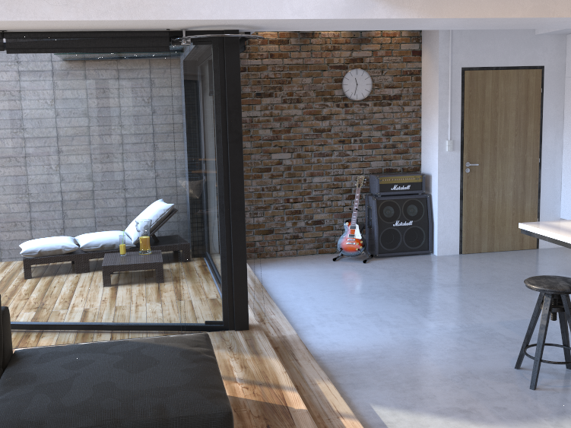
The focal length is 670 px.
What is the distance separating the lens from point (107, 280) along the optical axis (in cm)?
478

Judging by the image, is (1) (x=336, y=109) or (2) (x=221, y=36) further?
(1) (x=336, y=109)

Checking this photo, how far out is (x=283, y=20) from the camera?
13.2 ft

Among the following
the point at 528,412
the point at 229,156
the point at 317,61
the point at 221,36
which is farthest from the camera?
the point at 317,61

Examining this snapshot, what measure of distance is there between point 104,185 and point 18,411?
7.39 feet

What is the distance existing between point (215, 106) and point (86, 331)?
189 cm

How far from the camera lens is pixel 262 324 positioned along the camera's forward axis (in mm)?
5167

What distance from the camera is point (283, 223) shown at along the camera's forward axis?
787 cm

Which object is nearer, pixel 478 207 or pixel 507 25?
pixel 507 25

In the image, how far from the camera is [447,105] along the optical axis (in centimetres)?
759

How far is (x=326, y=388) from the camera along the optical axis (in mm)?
3973

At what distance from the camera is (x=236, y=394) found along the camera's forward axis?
3.67 metres

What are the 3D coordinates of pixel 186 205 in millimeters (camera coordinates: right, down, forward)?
(-685, -58, 4648)

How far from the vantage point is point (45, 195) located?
4724 mm

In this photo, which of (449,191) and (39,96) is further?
(449,191)

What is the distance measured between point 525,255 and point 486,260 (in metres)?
0.51

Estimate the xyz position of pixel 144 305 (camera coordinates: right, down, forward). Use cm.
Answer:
(-100, 65, 479)

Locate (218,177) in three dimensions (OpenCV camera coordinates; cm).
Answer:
(-46, -25, 458)

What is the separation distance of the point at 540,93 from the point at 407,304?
3.39 meters

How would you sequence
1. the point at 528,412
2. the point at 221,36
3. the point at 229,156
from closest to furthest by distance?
the point at 528,412, the point at 221,36, the point at 229,156

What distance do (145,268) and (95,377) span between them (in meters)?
1.82

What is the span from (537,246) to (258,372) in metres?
5.21

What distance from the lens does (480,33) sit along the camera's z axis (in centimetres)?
754
